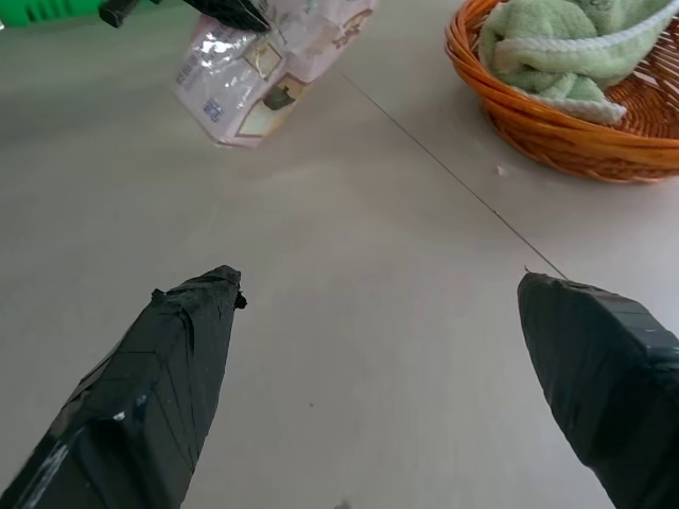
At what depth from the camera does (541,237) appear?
30.6cm

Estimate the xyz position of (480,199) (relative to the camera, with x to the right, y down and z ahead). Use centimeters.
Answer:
(11.5, -4.3, 32.8)

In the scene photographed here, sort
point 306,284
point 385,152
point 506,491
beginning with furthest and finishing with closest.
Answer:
point 385,152, point 306,284, point 506,491

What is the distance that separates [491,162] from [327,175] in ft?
0.460

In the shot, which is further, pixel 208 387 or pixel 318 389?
pixel 318 389

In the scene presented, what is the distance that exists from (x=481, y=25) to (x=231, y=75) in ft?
0.812

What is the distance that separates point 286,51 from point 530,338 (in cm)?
26.7

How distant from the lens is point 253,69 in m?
0.299

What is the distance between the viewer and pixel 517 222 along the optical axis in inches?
12.36

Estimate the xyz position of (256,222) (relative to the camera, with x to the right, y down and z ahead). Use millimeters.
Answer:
(-56, -23, 301)

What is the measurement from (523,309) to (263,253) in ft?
0.682

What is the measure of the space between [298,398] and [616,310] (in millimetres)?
182

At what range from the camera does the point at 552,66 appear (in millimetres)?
348

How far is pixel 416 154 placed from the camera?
355 millimetres

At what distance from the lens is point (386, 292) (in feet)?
0.894

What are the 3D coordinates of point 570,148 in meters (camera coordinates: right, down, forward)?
(0.177, -0.079, 0.310)

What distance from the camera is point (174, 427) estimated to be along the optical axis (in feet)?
0.216

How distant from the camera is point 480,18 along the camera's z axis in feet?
1.289

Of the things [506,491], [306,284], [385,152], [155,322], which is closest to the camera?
[155,322]

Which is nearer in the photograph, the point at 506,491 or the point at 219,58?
the point at 506,491

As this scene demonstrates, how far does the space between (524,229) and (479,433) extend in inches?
6.22

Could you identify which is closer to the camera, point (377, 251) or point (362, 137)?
point (377, 251)

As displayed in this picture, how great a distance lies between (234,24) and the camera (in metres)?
0.284
